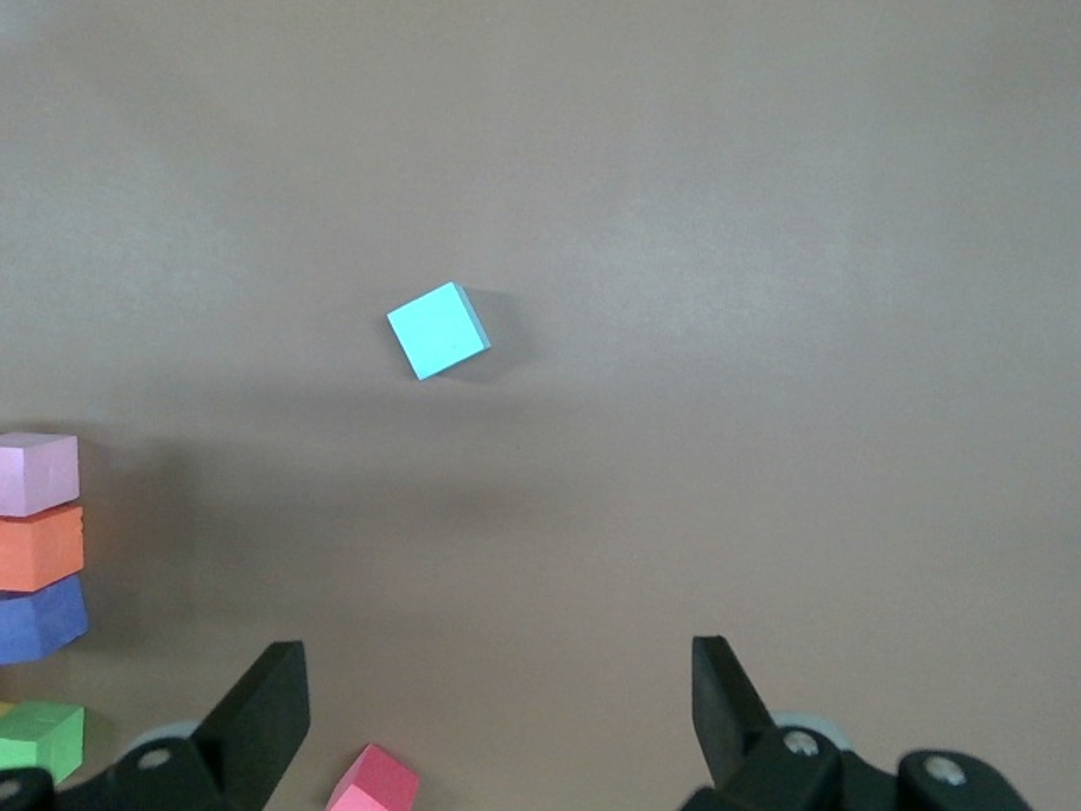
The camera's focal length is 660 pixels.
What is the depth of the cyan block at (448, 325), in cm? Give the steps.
True size ≈ 6.4 cm
Opposite edges: (403, 348), (475, 312)
Size in pixels = √((475 − 403)² + (348 − 312)²) = 80 px
Distance = focal length × true size / size in pixels = 660 × 6.4 / 80 = 52.8 cm
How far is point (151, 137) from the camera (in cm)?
57.2
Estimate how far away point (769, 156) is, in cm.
55.2
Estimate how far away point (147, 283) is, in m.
0.586
